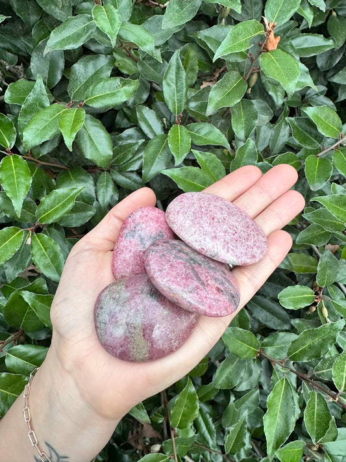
What is the longest dimension of the green leaf at x=280, y=414? Measure in cm. It's 4.8 centimetres long.
From the camera, how far is the pink polished stone at x=139, y=321? Measure in cm. I'd estimate 38.9 centimetres.
The green leaf at x=280, y=414 width? Measure in cm. About 1.9 centimetres, judging by the image.
